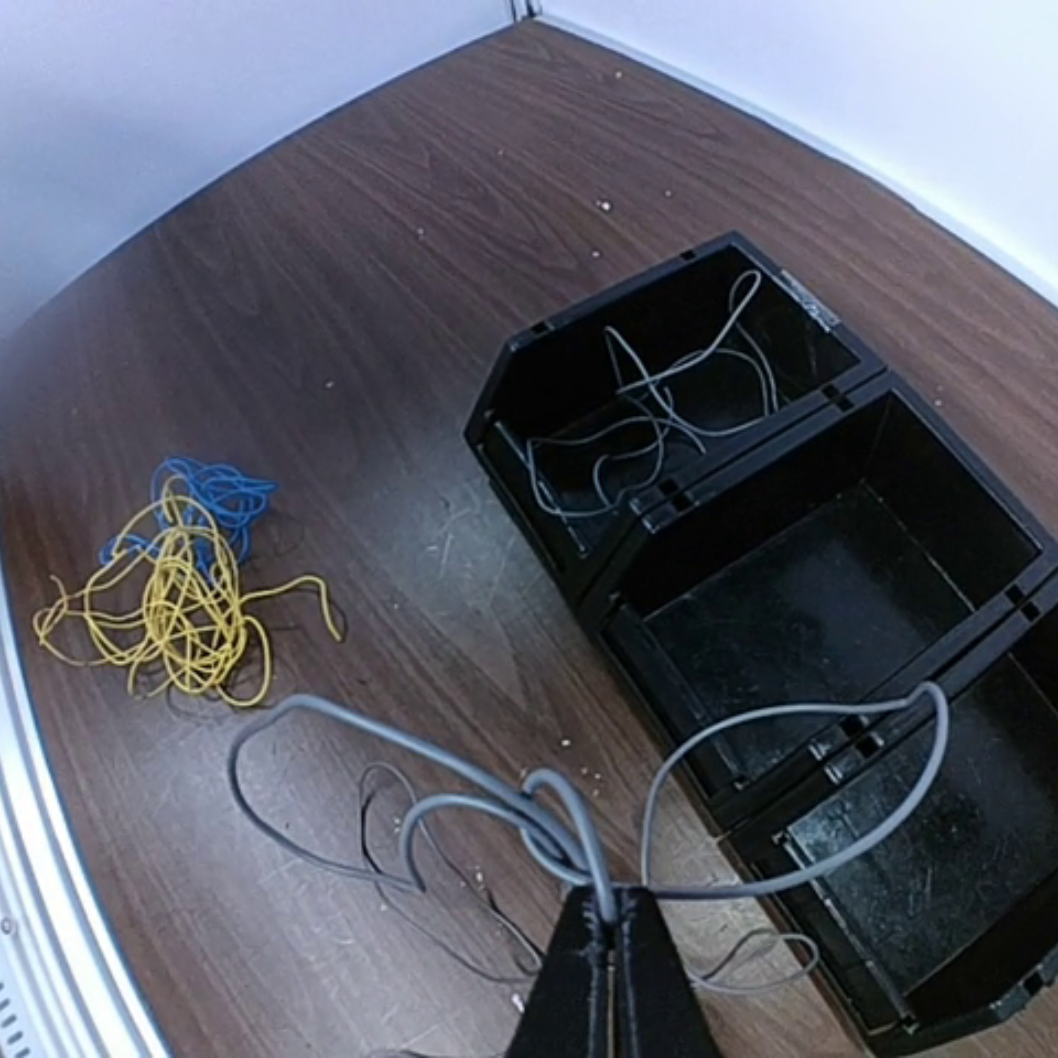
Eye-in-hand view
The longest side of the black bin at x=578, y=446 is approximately 7.2 inches.
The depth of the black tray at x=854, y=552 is 14.5 inches.
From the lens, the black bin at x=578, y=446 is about 16.4 inches away.
